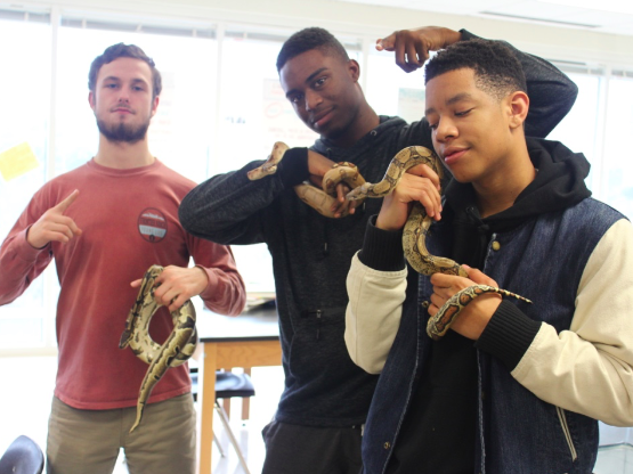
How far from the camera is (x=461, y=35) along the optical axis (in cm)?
180

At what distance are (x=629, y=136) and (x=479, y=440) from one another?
8572 millimetres

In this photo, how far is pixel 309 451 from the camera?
183cm

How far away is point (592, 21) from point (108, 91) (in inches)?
281

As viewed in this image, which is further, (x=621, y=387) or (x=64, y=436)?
(x=64, y=436)

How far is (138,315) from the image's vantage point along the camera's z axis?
6.79 feet

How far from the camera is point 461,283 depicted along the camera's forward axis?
136cm

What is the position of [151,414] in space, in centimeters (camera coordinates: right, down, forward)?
(-61, 65, 216)

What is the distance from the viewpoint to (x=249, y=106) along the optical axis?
6.94m

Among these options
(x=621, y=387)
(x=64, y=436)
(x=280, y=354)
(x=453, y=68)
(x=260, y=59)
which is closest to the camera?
(x=621, y=387)

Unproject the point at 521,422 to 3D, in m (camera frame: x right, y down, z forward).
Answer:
(0.45, 0.41, 1.30)

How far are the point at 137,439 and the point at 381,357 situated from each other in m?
1.08

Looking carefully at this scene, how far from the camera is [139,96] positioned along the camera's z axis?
88.2 inches

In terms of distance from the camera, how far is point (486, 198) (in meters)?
1.53

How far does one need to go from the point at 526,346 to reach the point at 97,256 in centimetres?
154

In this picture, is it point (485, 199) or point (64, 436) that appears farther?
point (64, 436)

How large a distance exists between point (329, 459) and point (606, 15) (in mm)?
7235

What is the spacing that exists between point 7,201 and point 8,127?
80 cm

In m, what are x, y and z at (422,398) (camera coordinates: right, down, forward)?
(0.27, 0.40, 1.48)

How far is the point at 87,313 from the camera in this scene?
214 cm

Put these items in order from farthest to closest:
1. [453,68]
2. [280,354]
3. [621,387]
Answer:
[280,354], [453,68], [621,387]

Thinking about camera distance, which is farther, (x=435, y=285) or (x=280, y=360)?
(x=280, y=360)

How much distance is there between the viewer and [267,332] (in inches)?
127
